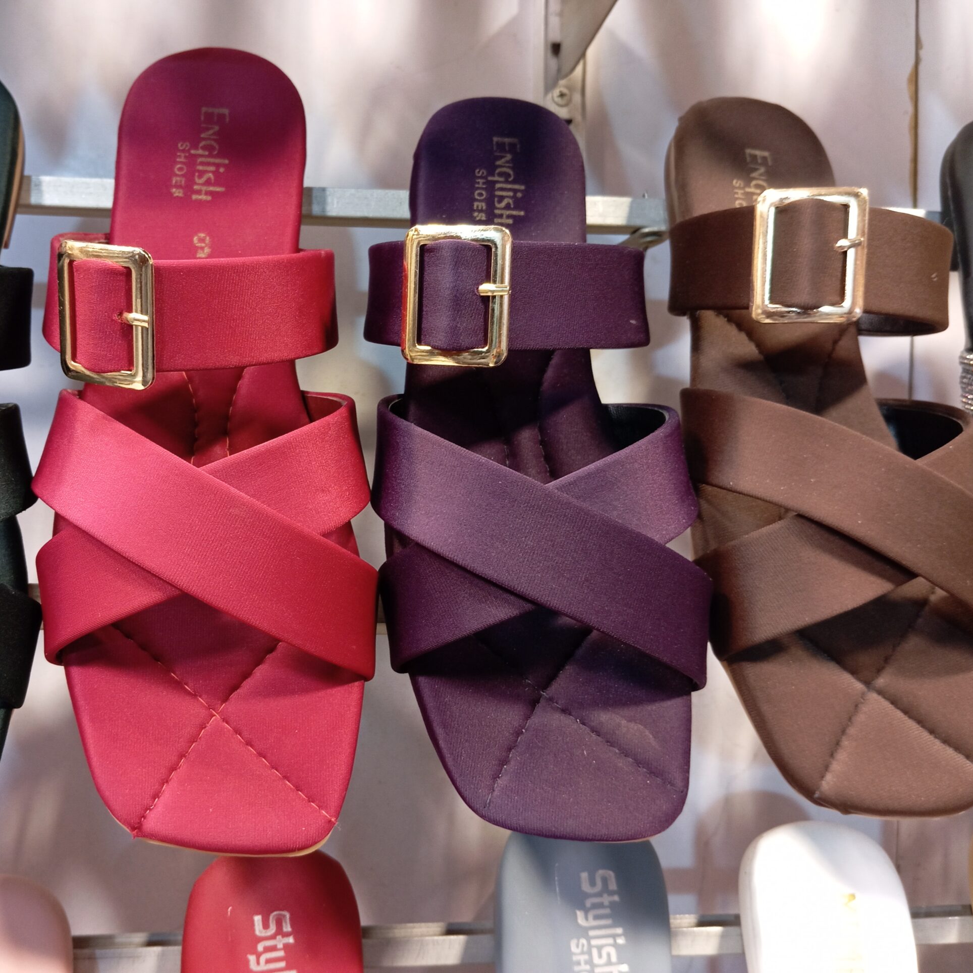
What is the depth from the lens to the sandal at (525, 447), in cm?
34.7
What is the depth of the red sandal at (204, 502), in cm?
32.4
